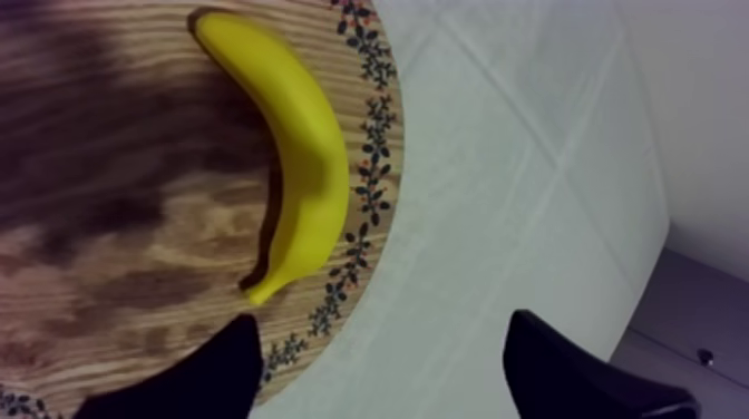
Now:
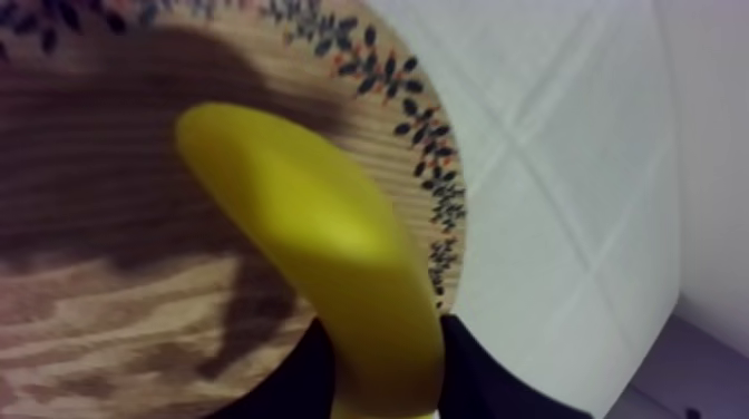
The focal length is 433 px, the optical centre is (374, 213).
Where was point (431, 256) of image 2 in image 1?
[369, 114]
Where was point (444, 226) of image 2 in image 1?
[376, 84]
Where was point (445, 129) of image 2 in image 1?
out of view
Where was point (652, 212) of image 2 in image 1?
[617, 117]
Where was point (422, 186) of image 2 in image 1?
[347, 43]
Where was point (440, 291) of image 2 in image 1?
[386, 153]
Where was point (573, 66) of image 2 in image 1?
out of view
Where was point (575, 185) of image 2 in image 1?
[518, 70]
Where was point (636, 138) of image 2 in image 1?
[581, 34]
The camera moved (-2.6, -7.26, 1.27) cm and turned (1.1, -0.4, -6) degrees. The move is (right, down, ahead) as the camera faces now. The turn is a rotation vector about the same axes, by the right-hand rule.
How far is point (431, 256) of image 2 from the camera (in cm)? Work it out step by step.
In image 1: (369, 114)
Lens distortion: small
With the camera's turn undone = (369, 114) rotated by (-1.1, 0.4, 6) degrees = (382, 123)
Disparity in y = 123 - 256 = -133 px
Pixels from centre = 123 - 213 = -90 px
Depth = (focal length * move down - pixels from centre * move ahead) / disparity = (433 * (-7.26) - (-90) * 1.27) / (-133) = (-3143.58 - (-114.3)) / (-133) = -3029.28 / (-133) = 22.8 cm
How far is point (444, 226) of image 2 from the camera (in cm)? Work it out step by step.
In image 1: (376, 84)
Lens distortion: small
With the camera's turn undone = (376, 84) rotated by (-1.1, 0.4, 6) degrees = (392, 94)
Disparity in y = 94 - 226 = -132 px
Pixels from centre = 94 - 213 = -119 px
Depth = (focal length * move down - pixels from centre * move ahead) / disparity = (433 * (-7.26) - (-119) * 1.27) / (-132) = (-3143.58 - (-151.13)) / (-132) = -2992.45 / (-132) = 22.7 cm
